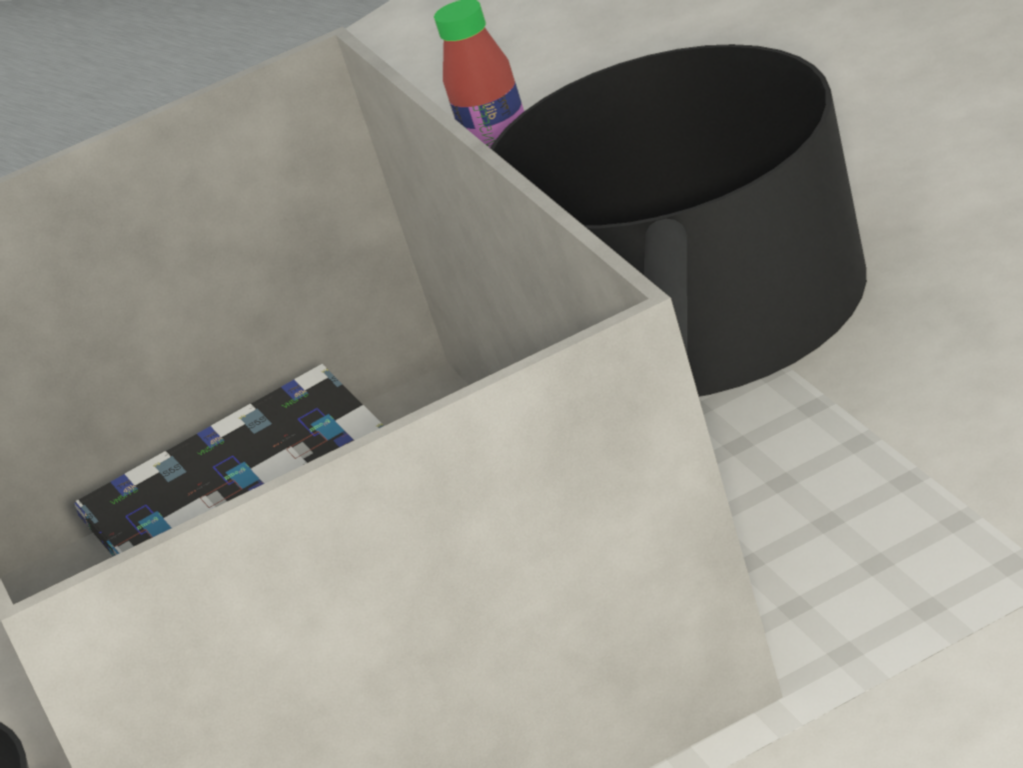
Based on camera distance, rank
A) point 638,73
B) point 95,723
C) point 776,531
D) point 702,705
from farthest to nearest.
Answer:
point 638,73 → point 776,531 → point 702,705 → point 95,723

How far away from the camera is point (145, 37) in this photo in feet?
14.795

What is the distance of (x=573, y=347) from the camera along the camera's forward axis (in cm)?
103.9

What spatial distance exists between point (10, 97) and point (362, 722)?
3.532m

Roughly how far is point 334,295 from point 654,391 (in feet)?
1.342

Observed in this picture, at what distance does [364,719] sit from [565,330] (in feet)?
0.749

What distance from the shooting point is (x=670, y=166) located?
1.527 metres

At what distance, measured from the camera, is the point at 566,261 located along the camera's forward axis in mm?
1145

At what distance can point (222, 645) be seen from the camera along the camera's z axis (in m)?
1.029

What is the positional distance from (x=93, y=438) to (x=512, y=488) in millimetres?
427

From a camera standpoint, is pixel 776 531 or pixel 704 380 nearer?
pixel 776 531

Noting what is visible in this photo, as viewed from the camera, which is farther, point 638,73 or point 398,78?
point 638,73

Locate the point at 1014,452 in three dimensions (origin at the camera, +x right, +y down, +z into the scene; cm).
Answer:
(25.2, 3.4, 127.0)

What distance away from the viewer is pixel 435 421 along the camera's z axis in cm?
102.7

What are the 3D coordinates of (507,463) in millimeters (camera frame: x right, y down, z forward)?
(-2, 33, 1049)

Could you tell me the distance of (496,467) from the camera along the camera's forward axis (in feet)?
3.438

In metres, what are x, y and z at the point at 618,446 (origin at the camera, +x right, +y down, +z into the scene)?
(0.045, 0.026, 1.068)

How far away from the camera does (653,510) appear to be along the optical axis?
108.9 centimetres

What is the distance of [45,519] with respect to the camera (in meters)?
1.421

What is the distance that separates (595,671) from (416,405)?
1.224ft

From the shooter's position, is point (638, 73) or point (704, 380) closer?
point (704, 380)

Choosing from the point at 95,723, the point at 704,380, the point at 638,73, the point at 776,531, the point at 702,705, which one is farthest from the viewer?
the point at 638,73

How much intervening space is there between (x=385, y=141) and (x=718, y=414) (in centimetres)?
23.4
